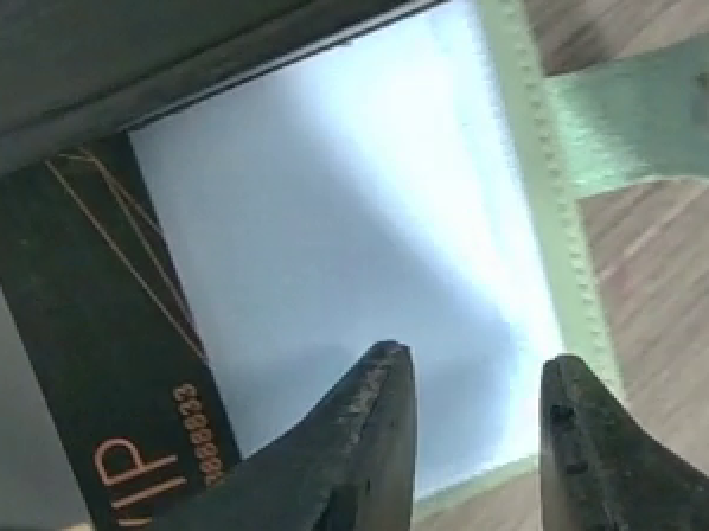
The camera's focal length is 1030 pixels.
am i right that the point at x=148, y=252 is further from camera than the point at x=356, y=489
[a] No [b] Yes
[b] Yes
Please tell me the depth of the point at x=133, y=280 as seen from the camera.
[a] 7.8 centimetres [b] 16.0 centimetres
[b] 16.0 centimetres
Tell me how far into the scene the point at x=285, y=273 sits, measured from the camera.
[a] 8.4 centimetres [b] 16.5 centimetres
[b] 16.5 centimetres
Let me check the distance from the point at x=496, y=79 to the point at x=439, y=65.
1.0 centimetres.
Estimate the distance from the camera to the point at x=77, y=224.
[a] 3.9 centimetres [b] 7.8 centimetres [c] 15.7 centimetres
[c] 15.7 centimetres
